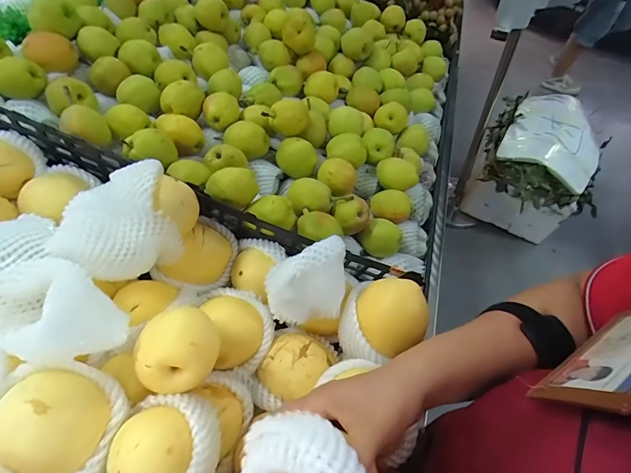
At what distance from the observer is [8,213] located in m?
0.418

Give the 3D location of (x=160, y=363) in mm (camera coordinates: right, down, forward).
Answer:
(-137, 113, 316)

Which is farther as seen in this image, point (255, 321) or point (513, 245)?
point (513, 245)

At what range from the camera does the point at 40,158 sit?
0.472 m

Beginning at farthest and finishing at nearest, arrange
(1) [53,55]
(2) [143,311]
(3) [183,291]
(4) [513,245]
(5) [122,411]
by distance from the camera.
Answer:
1. (4) [513,245]
2. (1) [53,55]
3. (3) [183,291]
4. (2) [143,311]
5. (5) [122,411]

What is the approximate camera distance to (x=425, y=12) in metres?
1.017

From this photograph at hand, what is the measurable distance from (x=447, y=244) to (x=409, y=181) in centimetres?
129.7

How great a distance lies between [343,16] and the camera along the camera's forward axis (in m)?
0.867

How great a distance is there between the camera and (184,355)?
322 mm

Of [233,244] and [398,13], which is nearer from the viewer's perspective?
[233,244]

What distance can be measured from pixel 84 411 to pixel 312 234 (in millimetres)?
300

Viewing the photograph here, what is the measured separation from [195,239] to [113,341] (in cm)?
15.8

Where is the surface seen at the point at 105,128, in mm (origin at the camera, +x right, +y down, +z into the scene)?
(-291, -149, 495)

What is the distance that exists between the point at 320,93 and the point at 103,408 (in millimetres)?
619

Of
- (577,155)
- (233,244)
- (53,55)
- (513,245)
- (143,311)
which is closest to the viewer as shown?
(143,311)

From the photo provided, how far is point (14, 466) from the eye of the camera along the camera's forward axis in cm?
27.0

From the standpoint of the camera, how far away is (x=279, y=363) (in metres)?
0.407

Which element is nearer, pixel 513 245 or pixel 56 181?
pixel 56 181

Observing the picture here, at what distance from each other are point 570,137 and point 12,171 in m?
1.719

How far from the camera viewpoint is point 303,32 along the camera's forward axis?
2.268ft

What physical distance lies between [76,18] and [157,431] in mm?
643

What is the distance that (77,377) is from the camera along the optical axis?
12.27 inches

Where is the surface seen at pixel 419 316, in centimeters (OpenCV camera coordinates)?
(11.6, 9.0, 40.1)
